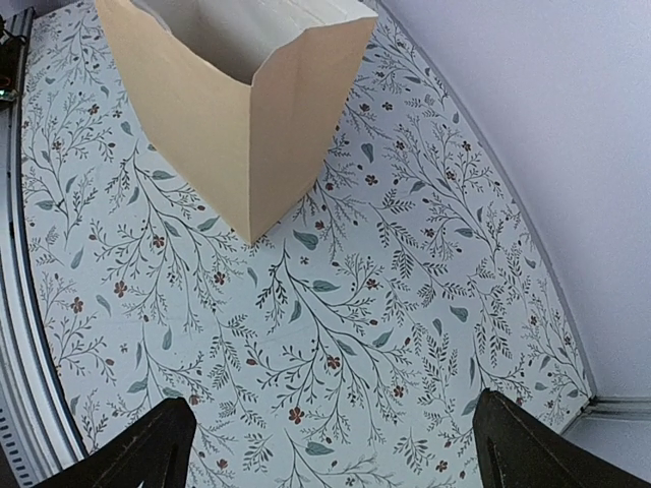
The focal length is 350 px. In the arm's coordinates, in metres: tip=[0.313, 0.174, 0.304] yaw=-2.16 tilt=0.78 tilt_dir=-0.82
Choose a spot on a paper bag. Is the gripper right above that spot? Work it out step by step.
Paper bag: pixel (238, 86)
Going straight down, the gripper lands at: (273, 368)
Gap right in the picture ~ -0.038 m
Gap up in the picture ~ 0.143 m
Picture right, in the arm's axes = (cos(yaw), sin(yaw)) = (cos(-2.16), sin(-2.16)) = (-0.556, -0.831)
Picture up, in the arm's axes = (-sin(yaw), cos(yaw)) = (0.831, -0.556)
Move = gap right * picture right + gap up * picture up = -0.038 * (-0.556, -0.831) + 0.143 * (0.831, -0.556) = (0.140, -0.048) m
Target = tip + move = (0.313, 0.174) + (0.140, -0.048) = (0.453, 0.126) m
Distance to move = sqrt(0.140**2 + (-0.048)**2) = 0.148 m
Lined up (within 0.02 m)? 0.148 >= 0.02, so no
